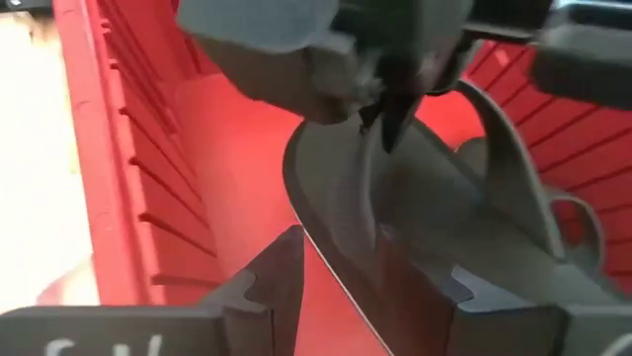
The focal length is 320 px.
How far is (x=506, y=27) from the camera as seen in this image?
9.2 centimetres

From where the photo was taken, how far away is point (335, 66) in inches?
3.05

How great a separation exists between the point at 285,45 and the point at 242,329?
6.0 centimetres

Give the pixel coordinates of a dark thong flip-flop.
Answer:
[434,237]

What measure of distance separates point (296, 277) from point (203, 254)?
0.209 m

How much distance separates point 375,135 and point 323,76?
10.6 cm

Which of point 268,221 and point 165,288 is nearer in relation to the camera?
point 165,288

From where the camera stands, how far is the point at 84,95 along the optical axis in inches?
6.55

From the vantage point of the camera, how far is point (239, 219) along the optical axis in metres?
0.349

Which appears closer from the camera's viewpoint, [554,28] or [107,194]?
[554,28]

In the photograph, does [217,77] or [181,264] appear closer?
[181,264]

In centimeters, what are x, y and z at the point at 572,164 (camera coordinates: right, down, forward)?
(28.0, -1.7, 34.4)

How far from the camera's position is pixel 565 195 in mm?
322

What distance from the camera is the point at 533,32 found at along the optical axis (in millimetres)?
88

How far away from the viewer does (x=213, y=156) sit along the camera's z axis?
0.368 m

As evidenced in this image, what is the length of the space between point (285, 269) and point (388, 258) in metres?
0.035

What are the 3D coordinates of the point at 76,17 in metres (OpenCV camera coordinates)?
(-0.134, -0.092, 0.181)

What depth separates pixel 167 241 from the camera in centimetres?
18.5
